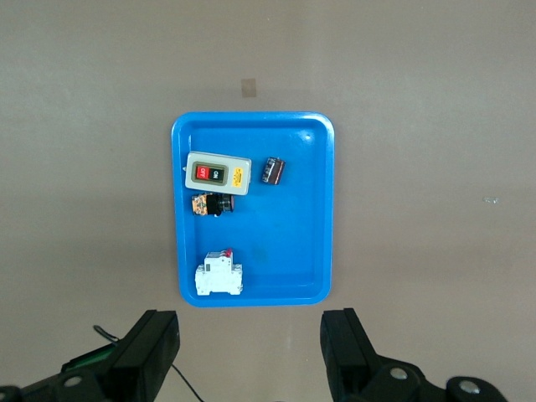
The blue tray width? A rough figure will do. 26 cm
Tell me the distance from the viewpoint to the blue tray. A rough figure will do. 58 cm
